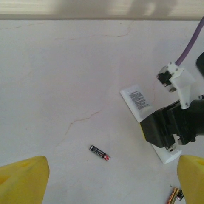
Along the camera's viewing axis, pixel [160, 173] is 32.4 centimetres out.
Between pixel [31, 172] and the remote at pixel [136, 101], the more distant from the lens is the remote at pixel [136, 101].
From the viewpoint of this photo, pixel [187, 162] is 8.1 centimetres away.
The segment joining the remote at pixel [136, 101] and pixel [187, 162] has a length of 29.2 centimetres.
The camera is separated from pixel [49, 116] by 32.8 centimetres.
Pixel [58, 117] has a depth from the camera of 33.2 centimetres.
